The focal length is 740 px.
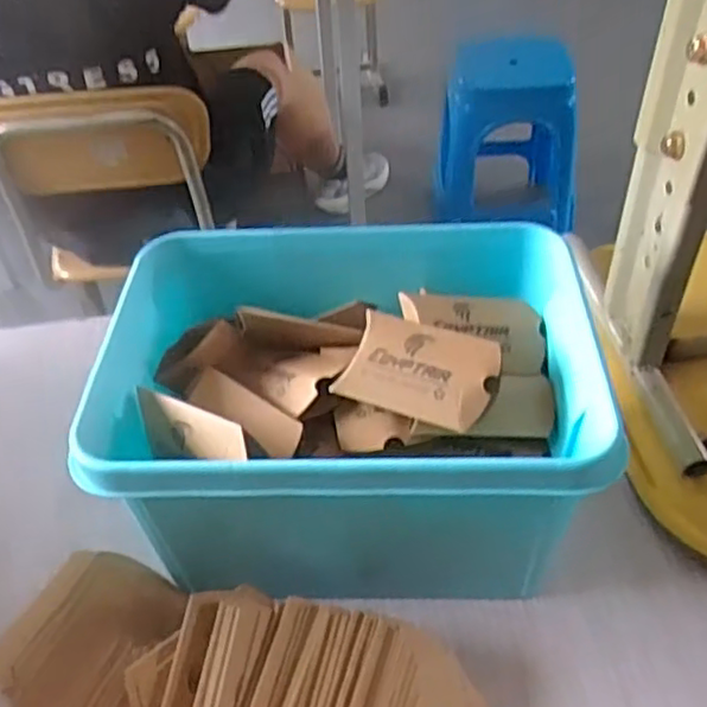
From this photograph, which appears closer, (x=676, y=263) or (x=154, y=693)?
(x=154, y=693)

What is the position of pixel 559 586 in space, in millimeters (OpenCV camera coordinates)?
(129, 146, 465)

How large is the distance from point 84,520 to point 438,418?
318 millimetres

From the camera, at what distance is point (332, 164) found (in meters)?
1.854

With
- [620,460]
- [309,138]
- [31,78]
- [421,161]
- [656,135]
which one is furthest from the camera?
[421,161]

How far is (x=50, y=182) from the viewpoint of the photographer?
3.645 feet

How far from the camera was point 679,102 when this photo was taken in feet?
1.458

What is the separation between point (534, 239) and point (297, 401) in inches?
7.06

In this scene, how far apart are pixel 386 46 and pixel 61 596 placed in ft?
7.974

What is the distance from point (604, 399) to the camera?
14.73 inches

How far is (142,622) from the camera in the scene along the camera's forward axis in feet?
1.451

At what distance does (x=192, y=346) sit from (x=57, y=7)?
0.753 m

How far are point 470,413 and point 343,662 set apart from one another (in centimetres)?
14.9

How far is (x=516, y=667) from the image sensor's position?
436 millimetres

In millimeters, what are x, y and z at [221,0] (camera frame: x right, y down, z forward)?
(-202, -539, 1133)

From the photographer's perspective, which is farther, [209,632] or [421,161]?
[421,161]

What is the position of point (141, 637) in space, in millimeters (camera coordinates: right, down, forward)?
(-124, 166, 434)

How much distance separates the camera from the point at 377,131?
8.654 ft

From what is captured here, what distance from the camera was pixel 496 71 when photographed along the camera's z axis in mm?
1668

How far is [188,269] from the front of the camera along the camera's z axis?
48.9 cm

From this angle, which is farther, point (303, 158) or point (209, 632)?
point (303, 158)

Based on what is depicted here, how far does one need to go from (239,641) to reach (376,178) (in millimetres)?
1890

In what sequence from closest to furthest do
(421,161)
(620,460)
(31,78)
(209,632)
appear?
(620,460) < (209,632) < (31,78) < (421,161)
